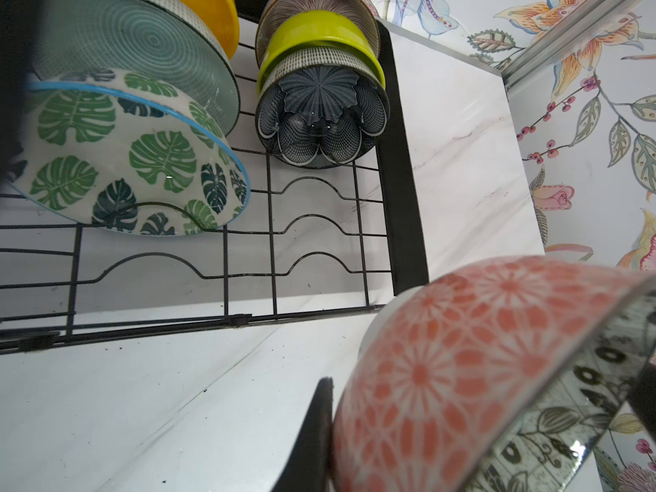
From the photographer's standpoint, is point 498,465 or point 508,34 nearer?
point 498,465

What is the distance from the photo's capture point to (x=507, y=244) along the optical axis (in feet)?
1.330

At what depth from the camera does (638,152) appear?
0.382 metres

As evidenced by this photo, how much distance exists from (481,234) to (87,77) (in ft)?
1.389

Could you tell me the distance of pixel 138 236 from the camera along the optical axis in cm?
22.5

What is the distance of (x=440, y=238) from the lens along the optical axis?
354 mm

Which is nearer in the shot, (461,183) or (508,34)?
(461,183)

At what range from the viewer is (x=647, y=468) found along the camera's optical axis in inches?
15.07

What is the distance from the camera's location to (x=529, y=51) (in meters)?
0.494

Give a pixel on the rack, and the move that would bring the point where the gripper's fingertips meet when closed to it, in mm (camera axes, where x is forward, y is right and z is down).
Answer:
[402,191], offset (176, 69, -100)

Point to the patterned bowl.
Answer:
(470,349)

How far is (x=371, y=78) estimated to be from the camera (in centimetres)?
20.9

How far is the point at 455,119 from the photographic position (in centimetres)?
41.7

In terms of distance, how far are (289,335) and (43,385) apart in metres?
0.161

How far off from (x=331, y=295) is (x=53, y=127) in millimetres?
223

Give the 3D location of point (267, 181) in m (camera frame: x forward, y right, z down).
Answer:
(0.256, -0.054, -0.055)

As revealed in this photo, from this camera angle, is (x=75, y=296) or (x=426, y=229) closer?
(x=75, y=296)

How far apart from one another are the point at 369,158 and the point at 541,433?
0.855ft

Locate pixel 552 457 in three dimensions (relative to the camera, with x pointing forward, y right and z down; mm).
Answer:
(107, 91, 80)
